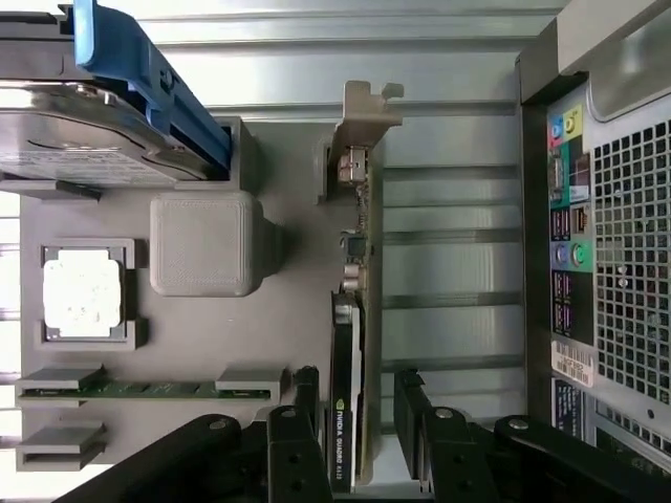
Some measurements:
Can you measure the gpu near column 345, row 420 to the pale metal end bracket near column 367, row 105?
About 5.0 inches apart.
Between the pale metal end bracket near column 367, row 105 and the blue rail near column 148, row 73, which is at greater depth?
That would be the pale metal end bracket.
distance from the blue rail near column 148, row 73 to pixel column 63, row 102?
Roughly 0.9 inches in a straight line.
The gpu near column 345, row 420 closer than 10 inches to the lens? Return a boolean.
true
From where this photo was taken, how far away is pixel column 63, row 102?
Around 4.1 inches.
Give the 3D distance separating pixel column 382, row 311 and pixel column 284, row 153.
I'd say 4.5 inches.
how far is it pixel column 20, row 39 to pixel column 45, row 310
Best guess: 7.1 inches.
